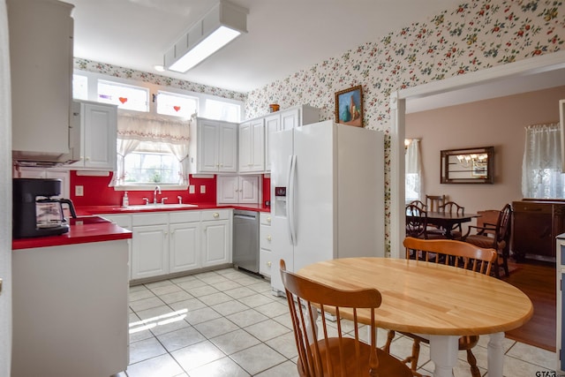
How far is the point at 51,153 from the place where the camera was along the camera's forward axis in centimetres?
183

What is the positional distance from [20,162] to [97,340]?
158 centimetres

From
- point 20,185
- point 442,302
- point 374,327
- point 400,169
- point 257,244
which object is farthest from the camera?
point 257,244

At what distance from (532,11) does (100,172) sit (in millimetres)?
4557

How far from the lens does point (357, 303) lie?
104 cm

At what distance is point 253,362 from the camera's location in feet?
7.05

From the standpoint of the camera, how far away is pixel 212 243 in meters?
4.29

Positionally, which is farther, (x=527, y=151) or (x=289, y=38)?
(x=527, y=151)

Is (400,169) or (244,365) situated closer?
(244,365)

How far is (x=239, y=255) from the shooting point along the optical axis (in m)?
4.32

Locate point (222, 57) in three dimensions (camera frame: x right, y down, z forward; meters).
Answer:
(-0.73, -1.58, 3.80)

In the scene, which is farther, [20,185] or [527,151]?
[527,151]

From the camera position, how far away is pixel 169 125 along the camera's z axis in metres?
4.47

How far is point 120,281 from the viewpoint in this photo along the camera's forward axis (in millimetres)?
1928

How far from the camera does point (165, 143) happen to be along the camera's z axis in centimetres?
448

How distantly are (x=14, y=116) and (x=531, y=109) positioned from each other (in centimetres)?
668

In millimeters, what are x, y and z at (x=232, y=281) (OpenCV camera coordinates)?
(-623, 1159, 3926)

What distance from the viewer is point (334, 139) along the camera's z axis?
2.76m

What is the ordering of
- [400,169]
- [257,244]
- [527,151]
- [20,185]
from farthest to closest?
[527,151] > [257,244] > [400,169] > [20,185]

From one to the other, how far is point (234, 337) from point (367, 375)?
1546 mm

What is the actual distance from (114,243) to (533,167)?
616 cm

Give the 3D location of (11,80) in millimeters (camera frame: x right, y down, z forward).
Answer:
(-1445, -575, 1677)

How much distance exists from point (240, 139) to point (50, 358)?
354 cm
